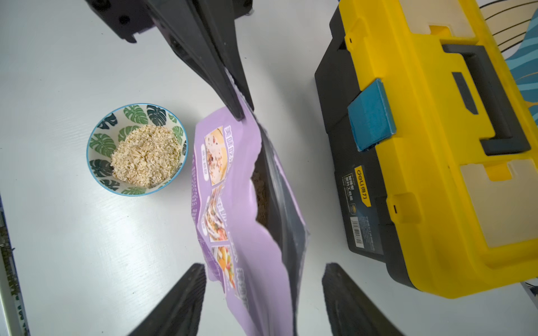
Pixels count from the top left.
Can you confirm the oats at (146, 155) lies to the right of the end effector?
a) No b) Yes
a) No
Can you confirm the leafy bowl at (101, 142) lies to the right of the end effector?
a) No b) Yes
a) No
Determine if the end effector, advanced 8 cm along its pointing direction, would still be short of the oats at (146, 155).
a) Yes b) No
a) Yes
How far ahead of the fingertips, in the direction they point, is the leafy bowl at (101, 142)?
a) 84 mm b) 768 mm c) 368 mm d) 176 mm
d) 176 mm
